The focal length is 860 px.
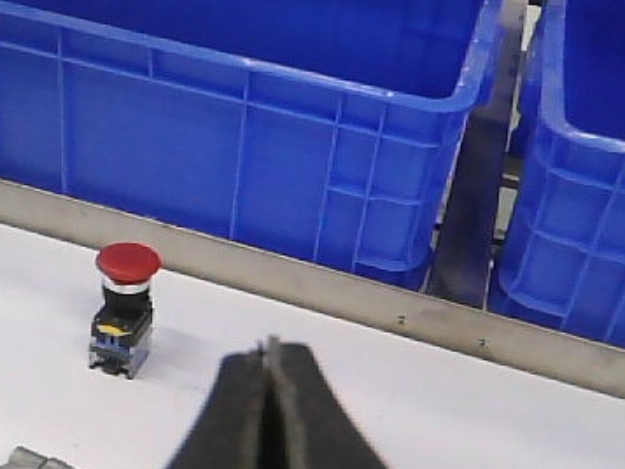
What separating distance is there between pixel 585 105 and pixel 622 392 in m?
0.327

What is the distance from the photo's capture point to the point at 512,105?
0.879 metres

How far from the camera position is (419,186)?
0.581m

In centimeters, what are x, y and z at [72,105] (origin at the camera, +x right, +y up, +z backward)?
(-17.5, 9.4, -61.4)

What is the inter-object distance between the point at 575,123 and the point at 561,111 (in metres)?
0.311

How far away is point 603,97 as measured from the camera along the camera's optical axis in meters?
0.830

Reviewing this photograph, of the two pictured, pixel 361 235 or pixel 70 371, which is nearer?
pixel 70 371

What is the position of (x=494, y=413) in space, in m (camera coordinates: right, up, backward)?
(0.115, -0.114, -0.571)

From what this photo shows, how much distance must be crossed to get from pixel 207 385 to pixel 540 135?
0.863ft

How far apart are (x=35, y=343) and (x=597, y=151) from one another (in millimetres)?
368

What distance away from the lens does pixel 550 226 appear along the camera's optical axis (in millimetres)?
574

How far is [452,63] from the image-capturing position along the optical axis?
840 mm

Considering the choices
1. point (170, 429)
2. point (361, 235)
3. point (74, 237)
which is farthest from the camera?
point (74, 237)

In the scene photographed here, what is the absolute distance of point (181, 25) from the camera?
88.6 centimetres

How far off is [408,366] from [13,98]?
1.132 ft

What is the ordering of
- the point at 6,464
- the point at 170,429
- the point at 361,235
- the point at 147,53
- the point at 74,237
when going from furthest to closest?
the point at 74,237, the point at 361,235, the point at 147,53, the point at 170,429, the point at 6,464

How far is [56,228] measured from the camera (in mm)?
664

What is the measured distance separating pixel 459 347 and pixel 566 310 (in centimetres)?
7.7

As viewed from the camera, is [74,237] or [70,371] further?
[74,237]

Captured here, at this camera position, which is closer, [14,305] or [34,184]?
[14,305]

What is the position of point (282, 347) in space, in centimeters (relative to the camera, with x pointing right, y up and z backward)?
(-0.4, -1.5, -11.5)

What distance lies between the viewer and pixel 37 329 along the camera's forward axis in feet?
1.846

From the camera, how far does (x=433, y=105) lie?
53.9 cm
